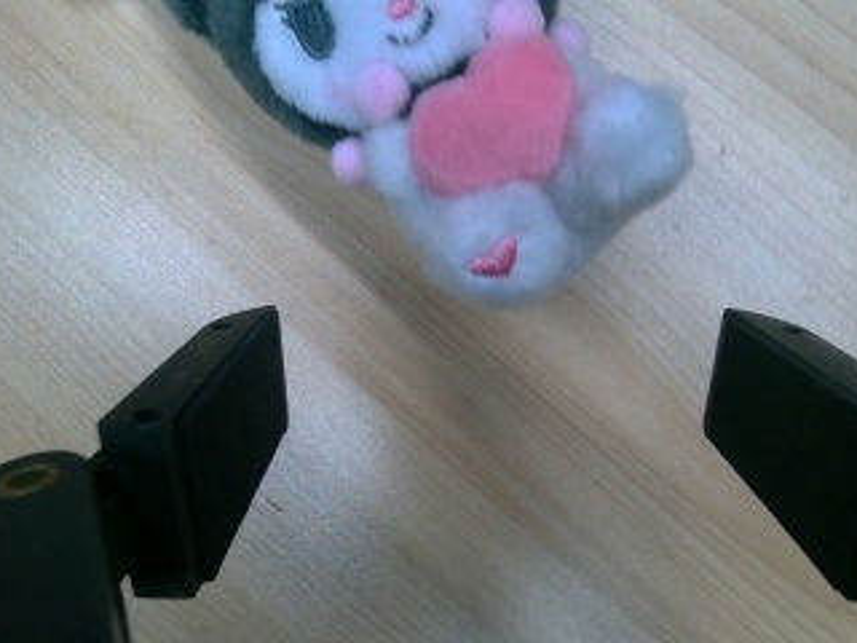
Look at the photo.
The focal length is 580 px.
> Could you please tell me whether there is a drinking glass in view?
No, there isn't.
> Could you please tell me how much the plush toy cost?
I'm sorry, but I can't tell the plush toy's price from the photo.
> Before the grasp: does the pink heart at x=491, y=113 fit within a 5 cm grip aperture?
Yes
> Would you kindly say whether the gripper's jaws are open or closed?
The gripper's jaws are open, with a wide gap between them.
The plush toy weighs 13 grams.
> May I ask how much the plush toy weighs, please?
13 grams.
